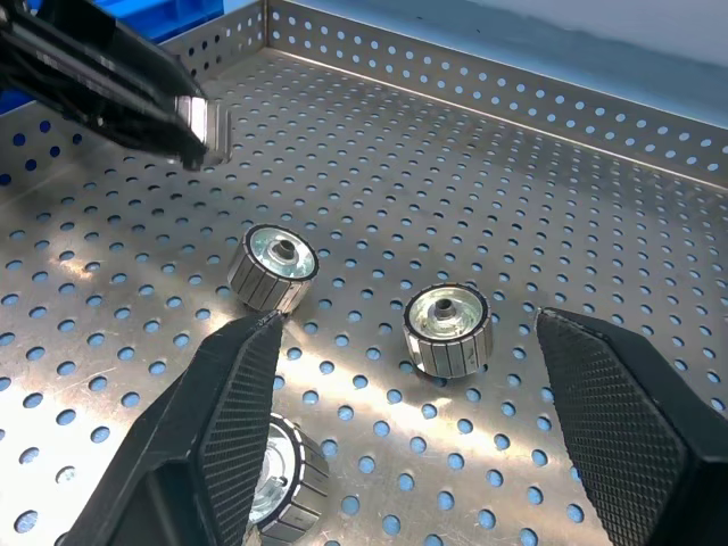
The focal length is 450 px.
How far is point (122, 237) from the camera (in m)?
0.24
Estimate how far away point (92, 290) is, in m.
0.21
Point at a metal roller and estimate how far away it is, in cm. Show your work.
Location: (448, 324)
Endpoints: (448, 283), (448, 377)
Span in pixels = 377 - 283 = 94 px
Real span ≈ 4.3 cm
Distance = focal length · real span / span in pixels = 450 · 4.3 / 94 = 20.6 cm
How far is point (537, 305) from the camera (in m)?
0.25
